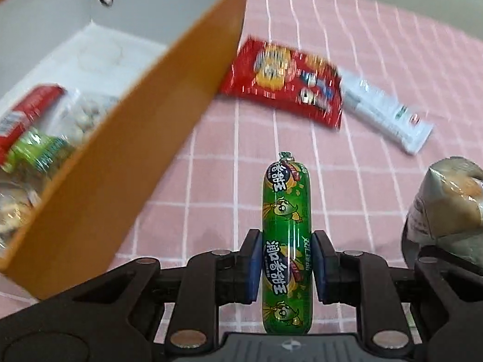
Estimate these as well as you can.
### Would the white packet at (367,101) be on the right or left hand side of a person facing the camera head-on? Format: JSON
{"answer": "left"}

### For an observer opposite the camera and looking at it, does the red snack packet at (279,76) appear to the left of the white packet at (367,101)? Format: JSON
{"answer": "no"}

